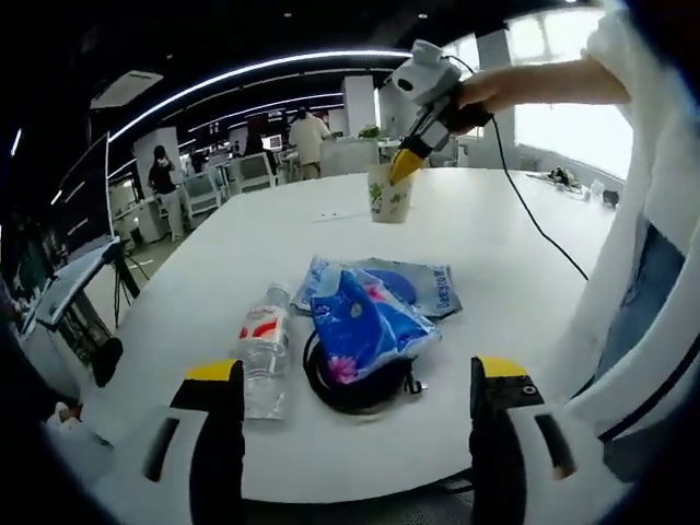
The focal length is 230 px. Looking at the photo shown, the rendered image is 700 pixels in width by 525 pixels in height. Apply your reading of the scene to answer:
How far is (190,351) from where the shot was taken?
242 mm

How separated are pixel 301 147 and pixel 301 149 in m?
0.031

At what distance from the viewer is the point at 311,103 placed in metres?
5.074

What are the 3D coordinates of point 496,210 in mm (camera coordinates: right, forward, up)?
(401, 570, 142)

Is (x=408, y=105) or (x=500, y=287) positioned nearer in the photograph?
(x=500, y=287)

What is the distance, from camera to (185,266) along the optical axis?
0.456 meters

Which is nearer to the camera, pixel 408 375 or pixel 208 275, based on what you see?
pixel 408 375

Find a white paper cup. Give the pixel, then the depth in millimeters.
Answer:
(391, 199), 296 millimeters

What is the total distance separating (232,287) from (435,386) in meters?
0.355

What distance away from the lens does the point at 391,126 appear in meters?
5.341

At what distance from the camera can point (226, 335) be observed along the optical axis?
27.1cm

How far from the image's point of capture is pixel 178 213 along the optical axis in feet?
8.615

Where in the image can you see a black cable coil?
[356,392]

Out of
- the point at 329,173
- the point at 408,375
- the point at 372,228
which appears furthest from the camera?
the point at 329,173

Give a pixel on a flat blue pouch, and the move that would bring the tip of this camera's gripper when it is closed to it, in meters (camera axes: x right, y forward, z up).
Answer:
(427,288), offset (0.098, 0.179, 0.012)

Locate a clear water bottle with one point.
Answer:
[260,350]

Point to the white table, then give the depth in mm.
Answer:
(219, 275), 408 mm

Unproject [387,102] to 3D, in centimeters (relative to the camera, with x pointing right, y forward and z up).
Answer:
(82.9, 517.5, 427.0)

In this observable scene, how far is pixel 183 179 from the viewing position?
2.129 m

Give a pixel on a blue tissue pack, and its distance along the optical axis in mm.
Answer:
(366,324), 224 mm

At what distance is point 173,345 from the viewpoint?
0.814 feet

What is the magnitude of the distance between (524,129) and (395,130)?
3936 mm

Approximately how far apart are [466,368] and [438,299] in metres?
0.100
